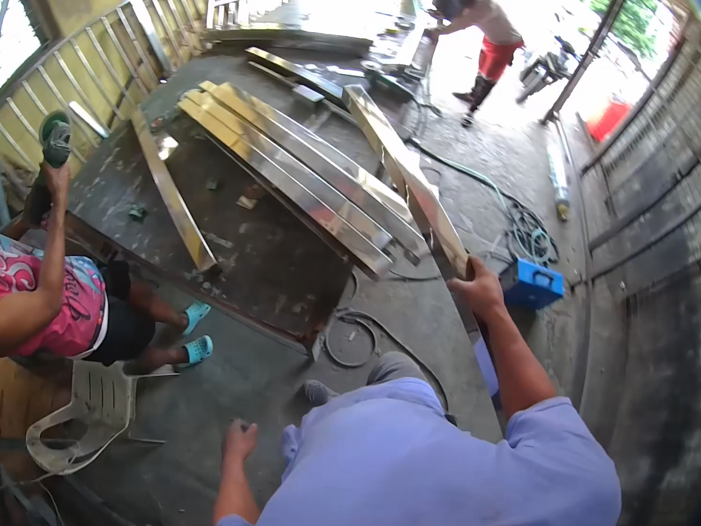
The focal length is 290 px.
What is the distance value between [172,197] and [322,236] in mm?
478

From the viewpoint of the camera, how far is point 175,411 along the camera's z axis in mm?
1144

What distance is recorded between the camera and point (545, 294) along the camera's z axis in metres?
1.394

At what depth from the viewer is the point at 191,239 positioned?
0.699m

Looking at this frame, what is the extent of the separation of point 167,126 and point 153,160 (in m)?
0.288

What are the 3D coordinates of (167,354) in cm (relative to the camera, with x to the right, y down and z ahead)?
(-86.5, 44.4, 114.4)

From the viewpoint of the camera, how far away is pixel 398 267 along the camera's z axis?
1.527m

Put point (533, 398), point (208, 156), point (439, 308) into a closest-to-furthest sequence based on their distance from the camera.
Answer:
point (533, 398) → point (208, 156) → point (439, 308)

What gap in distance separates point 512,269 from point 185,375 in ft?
5.929

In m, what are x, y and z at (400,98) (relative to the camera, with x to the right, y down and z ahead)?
(0.213, -0.655, 1.024)

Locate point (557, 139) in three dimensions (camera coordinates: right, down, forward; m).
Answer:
(2.133, -1.235, 2.209)

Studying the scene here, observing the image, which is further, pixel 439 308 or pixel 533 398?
pixel 439 308

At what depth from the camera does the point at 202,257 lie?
0.689 metres

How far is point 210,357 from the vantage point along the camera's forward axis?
1295 millimetres

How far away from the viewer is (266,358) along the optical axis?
131.8 centimetres

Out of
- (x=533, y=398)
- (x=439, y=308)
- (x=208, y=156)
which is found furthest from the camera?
(x=439, y=308)

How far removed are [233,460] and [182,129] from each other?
1121 millimetres

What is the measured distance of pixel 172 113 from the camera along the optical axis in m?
0.953

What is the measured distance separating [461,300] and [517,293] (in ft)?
3.724

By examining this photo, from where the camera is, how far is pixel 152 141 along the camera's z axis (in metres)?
0.819

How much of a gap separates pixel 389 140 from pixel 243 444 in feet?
2.456
